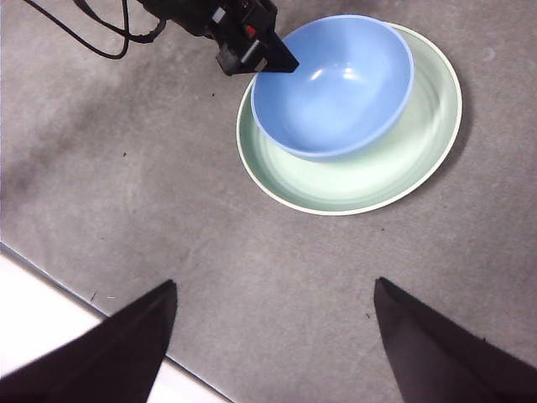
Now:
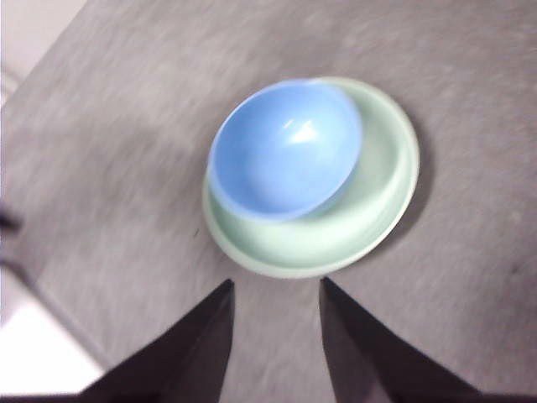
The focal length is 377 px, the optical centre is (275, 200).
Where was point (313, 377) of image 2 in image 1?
[228, 245]
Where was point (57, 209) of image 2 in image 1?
out of view
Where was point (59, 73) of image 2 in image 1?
out of view
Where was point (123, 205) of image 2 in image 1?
[55, 140]
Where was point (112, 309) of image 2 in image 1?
[51, 228]
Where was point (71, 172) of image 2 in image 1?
[3, 119]
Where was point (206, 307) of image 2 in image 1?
on the gripper
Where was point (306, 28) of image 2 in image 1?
out of view
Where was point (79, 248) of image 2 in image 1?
[15, 183]
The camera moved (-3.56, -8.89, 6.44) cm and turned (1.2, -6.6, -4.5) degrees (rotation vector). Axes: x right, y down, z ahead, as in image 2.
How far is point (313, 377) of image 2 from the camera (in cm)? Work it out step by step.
Same point in image 1: (228, 245)
Lens distortion: small
Corrected for the turn = (228, 245) rotated by (-1.2, 6.6, 4.5) degrees = (268, 251)
Shift in y = 251 - 377 = -126 px
Pixels from centre = 251 - 200 = 51 px
Depth = (focal length × move down - pixels from centre × move ahead) / shift = (377 × (-8.89) - 51 × 6.44) / (-126) = (-3351.53 - 328.44) / (-126) = -3679.97 / (-126) = 29.2 cm
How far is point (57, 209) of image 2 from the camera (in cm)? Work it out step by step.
Same point in image 1: out of view, so can't triangulate
Depth by eye ≈ 48.0 cm
